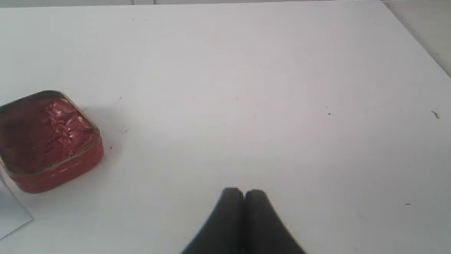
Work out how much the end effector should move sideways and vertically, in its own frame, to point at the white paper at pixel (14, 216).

Move the gripper 19.2 cm left and 11.9 cm down.

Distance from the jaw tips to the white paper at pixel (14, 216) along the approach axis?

17.3 cm or so.

